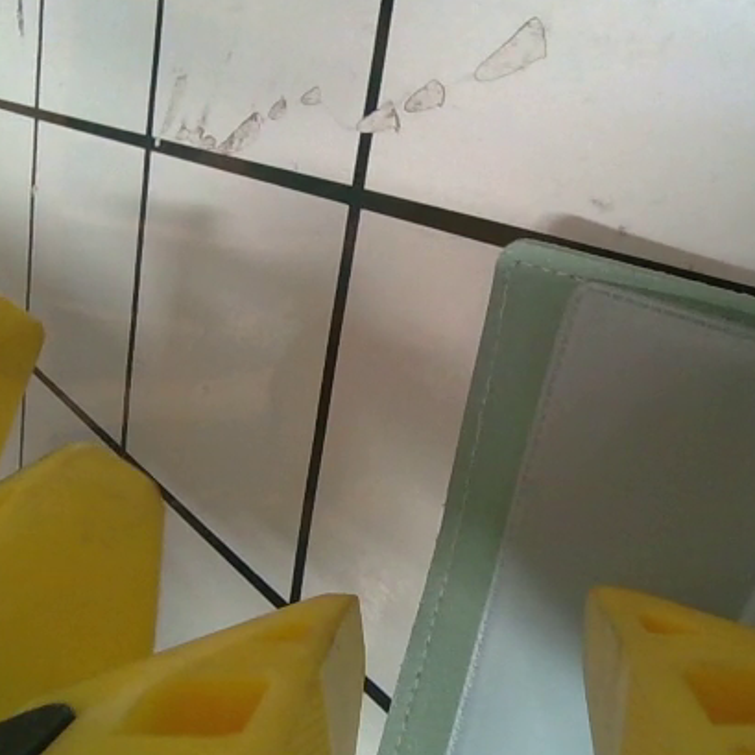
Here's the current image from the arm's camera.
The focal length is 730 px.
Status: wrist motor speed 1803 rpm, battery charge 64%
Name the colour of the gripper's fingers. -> Yellow
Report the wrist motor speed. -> 1803 rpm
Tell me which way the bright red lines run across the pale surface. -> The lines on the pale surface are black, not red.
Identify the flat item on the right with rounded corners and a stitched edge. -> A card holder or similar flat pouch
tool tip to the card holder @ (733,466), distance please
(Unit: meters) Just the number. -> 0.040
